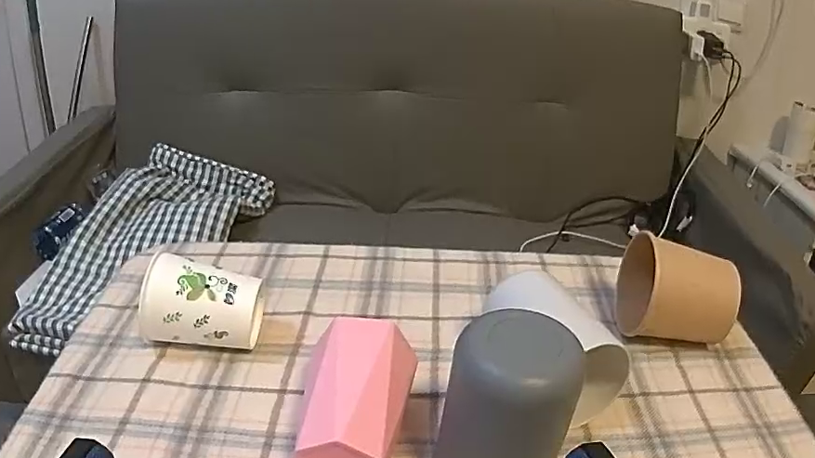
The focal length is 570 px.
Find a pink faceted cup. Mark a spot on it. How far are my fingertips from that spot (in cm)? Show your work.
Where the fingertips would meet: pixel (335, 436), depth ~ 13.1 cm
Pink faceted cup: pixel (352, 416), depth ~ 29.6 cm
Forward = object depth - fingertip depth = 29.6 - 13.1 = 16.5 cm
Right of the fingertips ~ 0.9 cm
Down from the fingertips ~ 3.3 cm
Total distance = sqrt(forward**2 + right**2 + down**2) = sqrt(16.5**2 + 0.9**2 + 3.3**2) = 16.9 cm
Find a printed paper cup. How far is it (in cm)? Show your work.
Position in the image: (199, 298)
Edges: (139, 295), (258, 306)
Apparent size = sqrt((258 - 139)**2 + (306 - 295)**2) = 120 px
Actual size ~ 8.6 cm
Distance = focal length * actual size / apparent size = 570 * 8.6 / 120 = 40.9 cm
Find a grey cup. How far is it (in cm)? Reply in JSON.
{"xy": [506, 412], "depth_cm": 25.5}
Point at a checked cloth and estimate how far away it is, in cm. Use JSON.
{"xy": [143, 228], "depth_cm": 92.2}
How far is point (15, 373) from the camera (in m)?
0.83
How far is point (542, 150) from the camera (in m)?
1.02
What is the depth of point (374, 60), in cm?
101.2
